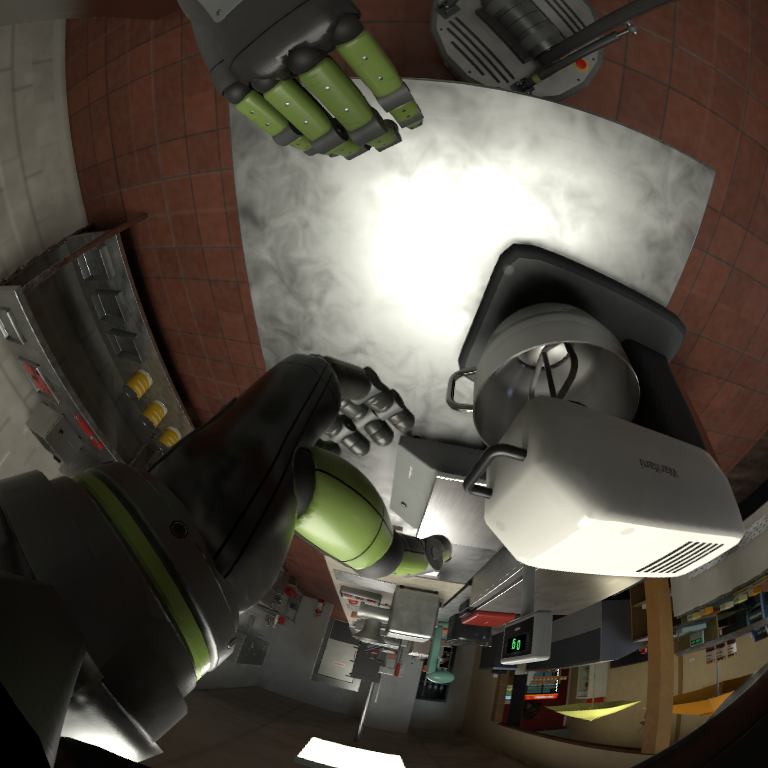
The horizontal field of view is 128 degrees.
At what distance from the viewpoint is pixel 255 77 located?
9.8 cm

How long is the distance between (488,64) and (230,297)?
162.5 centimetres

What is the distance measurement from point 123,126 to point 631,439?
7.519 feet

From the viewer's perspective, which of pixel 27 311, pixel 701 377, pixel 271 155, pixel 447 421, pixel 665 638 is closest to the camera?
pixel 271 155

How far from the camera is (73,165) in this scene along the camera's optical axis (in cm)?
120.7

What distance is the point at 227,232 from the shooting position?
1449 millimetres

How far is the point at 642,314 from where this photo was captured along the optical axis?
1.278 feet

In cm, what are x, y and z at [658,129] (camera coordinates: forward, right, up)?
(72.2, 101.6, 94.2)

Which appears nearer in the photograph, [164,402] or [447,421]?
[447,421]

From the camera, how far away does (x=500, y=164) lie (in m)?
0.350

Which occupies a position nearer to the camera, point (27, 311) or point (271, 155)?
point (271, 155)

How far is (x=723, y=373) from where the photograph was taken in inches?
49.42

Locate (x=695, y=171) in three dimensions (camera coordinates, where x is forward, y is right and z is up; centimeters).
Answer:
(25.8, 41.7, 28.4)

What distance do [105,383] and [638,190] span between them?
9.818ft

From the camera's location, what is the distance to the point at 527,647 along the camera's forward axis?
1.501ft

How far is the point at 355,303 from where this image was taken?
21.27 inches

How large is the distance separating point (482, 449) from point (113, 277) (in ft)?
6.722

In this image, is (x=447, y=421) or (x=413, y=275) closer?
(x=413, y=275)

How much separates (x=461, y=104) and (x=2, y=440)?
8.584ft

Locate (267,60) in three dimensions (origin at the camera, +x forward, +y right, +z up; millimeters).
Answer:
(91, -48, 134)

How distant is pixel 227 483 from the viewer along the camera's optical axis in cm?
7.2

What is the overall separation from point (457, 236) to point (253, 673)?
8.728 m

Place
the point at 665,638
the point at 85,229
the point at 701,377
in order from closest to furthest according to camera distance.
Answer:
the point at 701,377
the point at 85,229
the point at 665,638
